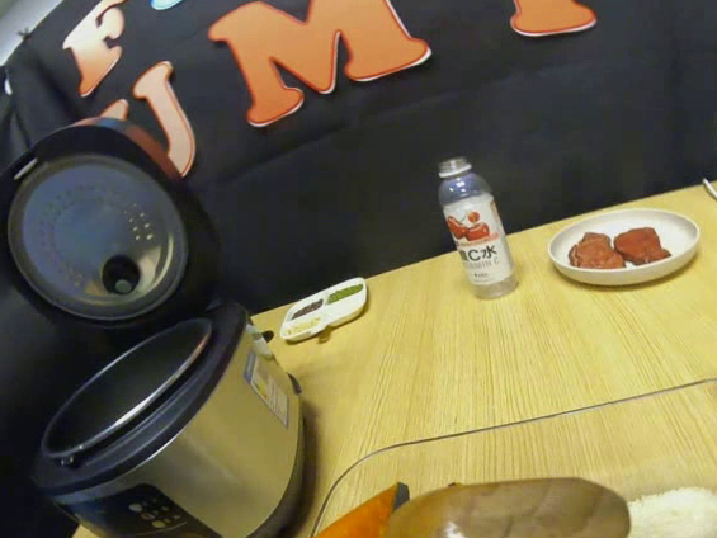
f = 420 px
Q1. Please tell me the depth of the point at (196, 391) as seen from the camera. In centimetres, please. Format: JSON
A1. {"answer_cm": 23.5}

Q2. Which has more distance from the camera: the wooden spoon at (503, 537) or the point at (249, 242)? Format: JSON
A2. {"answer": "point at (249, 242)"}

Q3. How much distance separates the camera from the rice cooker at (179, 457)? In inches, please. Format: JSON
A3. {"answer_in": 8.0}

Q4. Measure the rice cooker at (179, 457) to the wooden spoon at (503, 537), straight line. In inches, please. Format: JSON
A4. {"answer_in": 8.3}

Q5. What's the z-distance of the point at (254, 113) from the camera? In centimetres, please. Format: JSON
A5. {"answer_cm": 71.8}

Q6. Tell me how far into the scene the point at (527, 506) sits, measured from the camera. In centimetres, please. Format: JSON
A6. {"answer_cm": 6.7}

